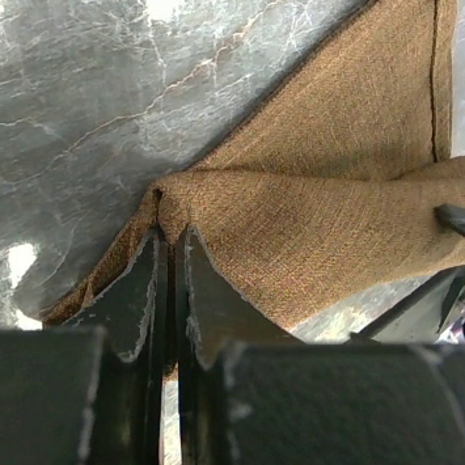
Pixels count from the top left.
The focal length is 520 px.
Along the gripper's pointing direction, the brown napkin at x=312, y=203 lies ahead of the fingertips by two centimetres.
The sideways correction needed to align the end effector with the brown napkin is five centimetres right.
